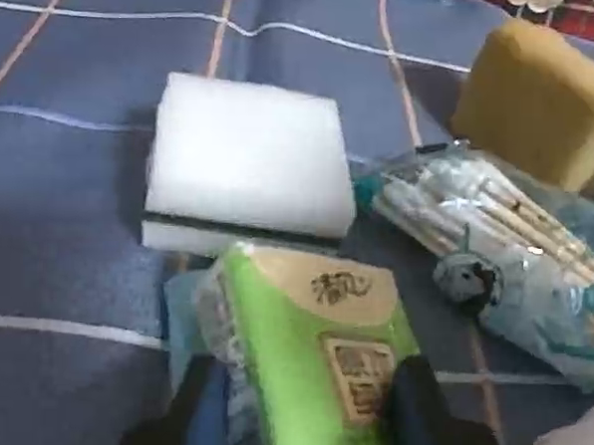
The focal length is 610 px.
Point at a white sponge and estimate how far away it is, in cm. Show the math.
Pixel: (245, 162)
Edge pixels: (151, 158), (350, 183)
Span in the image = sqrt((350 - 151)**2 + (183 - 158)**2) = 201 px
True span ~ 5.7 cm
Depth = focal length * true span / span in the image = 610 * 5.7 / 201 = 17.3 cm
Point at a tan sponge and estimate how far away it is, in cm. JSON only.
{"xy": [538, 104], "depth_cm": 21.9}
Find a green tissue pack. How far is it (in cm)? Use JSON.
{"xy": [312, 337], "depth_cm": 12.1}
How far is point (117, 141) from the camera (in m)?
0.21
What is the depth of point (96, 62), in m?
0.24
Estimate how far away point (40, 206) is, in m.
0.18
